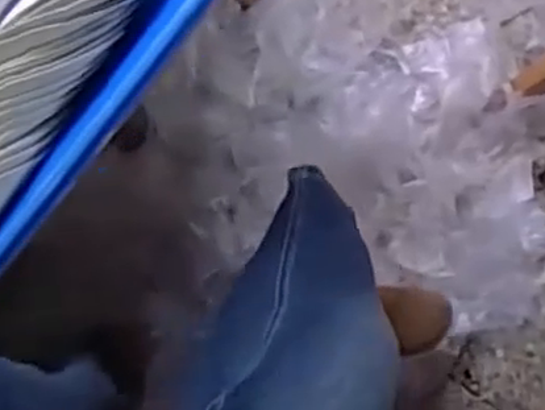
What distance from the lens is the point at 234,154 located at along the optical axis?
4.309ft

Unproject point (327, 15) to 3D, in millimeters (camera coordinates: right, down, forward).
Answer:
(86, -300, 1385)

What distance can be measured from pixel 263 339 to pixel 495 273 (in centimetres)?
59.5

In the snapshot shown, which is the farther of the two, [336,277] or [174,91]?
[174,91]

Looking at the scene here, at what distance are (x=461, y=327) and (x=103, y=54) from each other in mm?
783

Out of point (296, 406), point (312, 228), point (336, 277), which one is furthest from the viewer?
point (312, 228)

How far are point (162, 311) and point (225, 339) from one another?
44.7 centimetres

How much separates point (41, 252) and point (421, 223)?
0.557 m

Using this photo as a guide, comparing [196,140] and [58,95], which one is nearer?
[58,95]

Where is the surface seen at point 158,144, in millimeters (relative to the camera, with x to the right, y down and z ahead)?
(-172, -92, 1353)

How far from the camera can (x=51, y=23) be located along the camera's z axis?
71.5 centimetres

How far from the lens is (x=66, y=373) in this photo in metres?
0.837

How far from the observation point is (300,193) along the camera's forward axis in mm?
1103

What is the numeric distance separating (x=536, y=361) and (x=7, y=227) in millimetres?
899

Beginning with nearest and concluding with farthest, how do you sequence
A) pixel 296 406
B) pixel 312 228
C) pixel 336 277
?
pixel 296 406 < pixel 336 277 < pixel 312 228

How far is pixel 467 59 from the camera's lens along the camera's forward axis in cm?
137.4

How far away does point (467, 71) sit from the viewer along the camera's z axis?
1378 millimetres

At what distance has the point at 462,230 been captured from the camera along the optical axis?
4.405 ft

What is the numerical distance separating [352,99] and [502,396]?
502 millimetres

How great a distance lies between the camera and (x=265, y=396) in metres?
0.751

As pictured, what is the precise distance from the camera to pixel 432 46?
4.569ft

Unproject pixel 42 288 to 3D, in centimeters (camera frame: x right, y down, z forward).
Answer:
(-30.7, 11.0, 121.7)
